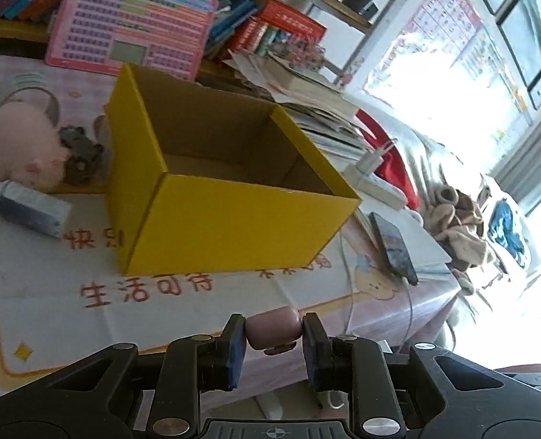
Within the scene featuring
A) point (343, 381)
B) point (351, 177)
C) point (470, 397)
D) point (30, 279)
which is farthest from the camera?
point (351, 177)

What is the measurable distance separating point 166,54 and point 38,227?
0.505m

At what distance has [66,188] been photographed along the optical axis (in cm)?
33.9

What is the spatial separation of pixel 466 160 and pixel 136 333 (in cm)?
281.2

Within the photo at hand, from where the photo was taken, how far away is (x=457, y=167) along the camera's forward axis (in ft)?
6.558

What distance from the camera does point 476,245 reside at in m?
1.671

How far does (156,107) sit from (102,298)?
0.843ft

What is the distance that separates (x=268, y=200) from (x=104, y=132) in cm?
22.0

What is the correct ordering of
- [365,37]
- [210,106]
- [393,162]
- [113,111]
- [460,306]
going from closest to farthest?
[113,111], [210,106], [365,37], [393,162], [460,306]

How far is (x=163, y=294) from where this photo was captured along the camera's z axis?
312mm

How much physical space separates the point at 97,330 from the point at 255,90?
62.6 centimetres

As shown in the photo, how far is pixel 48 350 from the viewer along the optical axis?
214 mm

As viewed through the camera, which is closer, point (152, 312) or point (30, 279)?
point (30, 279)

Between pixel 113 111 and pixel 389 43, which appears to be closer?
pixel 113 111

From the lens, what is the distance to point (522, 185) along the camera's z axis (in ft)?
10.169

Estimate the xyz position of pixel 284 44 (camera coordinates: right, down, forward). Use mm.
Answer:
(35, -456, 855)

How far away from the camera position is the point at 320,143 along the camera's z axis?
0.774 metres

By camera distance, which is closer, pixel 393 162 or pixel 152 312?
pixel 152 312

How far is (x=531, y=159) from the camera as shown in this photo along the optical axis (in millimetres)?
3006

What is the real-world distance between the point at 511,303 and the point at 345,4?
2336mm

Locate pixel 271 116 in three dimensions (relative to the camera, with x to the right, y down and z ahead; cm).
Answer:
(0.1, -15.2, 51.7)

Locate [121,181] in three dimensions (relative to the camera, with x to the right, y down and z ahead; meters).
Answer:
(-0.139, -0.037, 0.317)

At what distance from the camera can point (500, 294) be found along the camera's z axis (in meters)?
1.836
